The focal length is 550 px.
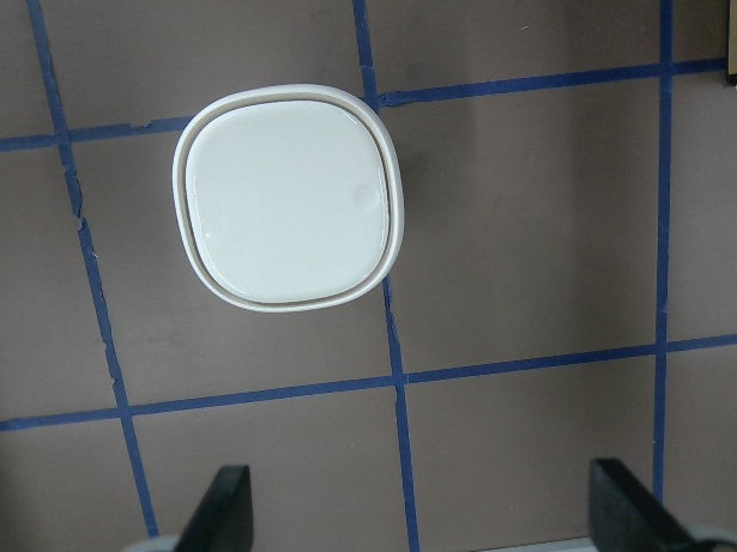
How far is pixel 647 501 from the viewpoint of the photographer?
120 millimetres

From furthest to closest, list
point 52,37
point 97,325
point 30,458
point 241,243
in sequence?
point 30,458, point 97,325, point 52,37, point 241,243

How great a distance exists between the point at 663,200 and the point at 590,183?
0.218 feet

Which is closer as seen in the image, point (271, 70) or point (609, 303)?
point (271, 70)

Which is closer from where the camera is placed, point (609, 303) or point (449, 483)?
point (609, 303)

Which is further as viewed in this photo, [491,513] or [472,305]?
[491,513]

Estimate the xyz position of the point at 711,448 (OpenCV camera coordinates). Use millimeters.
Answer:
(330, 166, 526)

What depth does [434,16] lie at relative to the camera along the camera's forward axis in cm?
42.5

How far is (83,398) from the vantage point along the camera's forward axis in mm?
495

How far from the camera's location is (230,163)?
1.031 ft

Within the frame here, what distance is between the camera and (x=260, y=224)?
1.060 ft

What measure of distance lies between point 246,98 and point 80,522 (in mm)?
448

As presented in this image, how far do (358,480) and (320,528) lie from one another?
0.064 m

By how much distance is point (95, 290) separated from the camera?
47.1 cm

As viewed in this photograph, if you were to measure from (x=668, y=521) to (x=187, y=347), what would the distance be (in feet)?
1.425

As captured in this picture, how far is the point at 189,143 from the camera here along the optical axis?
0.314 meters

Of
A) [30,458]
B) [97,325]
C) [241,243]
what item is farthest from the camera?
[30,458]

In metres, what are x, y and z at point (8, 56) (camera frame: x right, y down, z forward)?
(-0.274, -0.167, 0.423)

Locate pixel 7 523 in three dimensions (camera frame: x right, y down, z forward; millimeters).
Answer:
(-340, 234, 527)

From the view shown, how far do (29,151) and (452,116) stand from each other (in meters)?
0.337

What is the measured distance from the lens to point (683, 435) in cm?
52.1

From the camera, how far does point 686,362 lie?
0.503 meters

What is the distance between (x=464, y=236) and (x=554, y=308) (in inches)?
4.13
